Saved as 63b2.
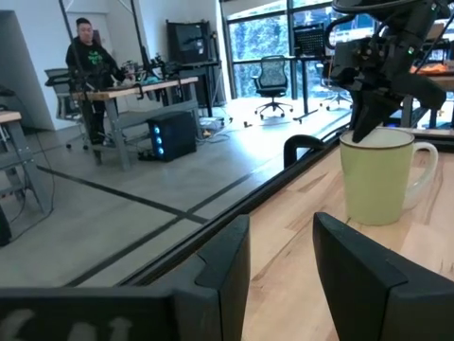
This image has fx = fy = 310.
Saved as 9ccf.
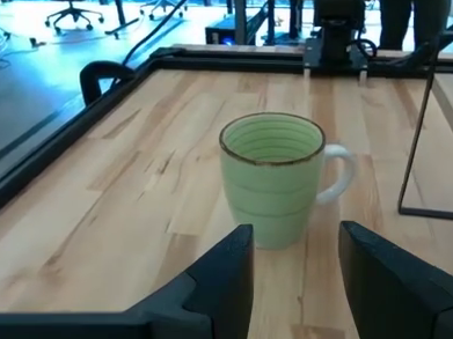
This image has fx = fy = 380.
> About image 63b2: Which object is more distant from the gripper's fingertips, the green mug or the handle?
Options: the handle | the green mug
the handle
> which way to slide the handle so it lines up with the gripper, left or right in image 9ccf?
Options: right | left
left
